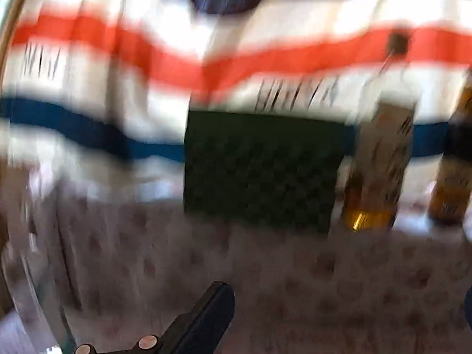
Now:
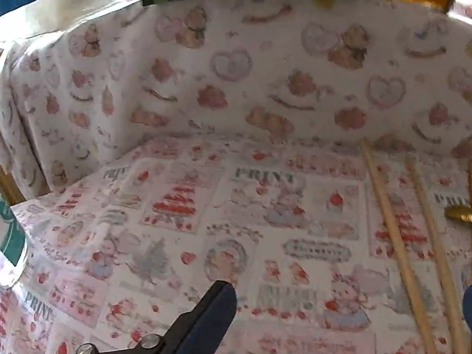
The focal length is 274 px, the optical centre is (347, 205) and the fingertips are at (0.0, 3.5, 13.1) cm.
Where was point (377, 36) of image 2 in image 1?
[341, 257]
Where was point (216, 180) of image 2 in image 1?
[237, 344]
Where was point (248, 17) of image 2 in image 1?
[258, 241]
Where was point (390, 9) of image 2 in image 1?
[348, 239]
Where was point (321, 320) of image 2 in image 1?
out of view
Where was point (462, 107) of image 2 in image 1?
[406, 290]
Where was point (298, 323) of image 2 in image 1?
out of view
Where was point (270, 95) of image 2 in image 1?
[273, 291]
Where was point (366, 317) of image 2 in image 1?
out of view
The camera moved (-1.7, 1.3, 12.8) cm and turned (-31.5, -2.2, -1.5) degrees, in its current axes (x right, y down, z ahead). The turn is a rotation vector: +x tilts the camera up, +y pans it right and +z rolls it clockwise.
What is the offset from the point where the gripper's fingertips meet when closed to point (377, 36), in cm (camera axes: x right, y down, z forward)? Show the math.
Same point in image 1: (341, 257)
Lens distortion: too large to triangulate
Depth by eye ≈ 18.5 cm
Right of the camera ≈ 2.3 cm
Down from the camera ≈ -13.3 cm
Offset = (right, down, depth) − fingertips = (2.3, -13.3, 18.5) − (0.0, 3.5, 13.1) = (2.3, -16.8, 5.4) cm
Between the fingers? no
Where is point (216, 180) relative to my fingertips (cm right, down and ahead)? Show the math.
Same point in image 1: (237, 344)
Lens distortion: too large to triangulate
Depth by eye ≈ 20.6 cm
Right of the camera ≈ -10.8 cm
Down from the camera ≈ -2.1 cm
Offset = (right, down, depth) − fingertips = (-10.8, -2.1, 20.6) − (0.0, 3.5, 13.1) = (-10.8, -5.6, 7.5) cm
Between the fingers? no
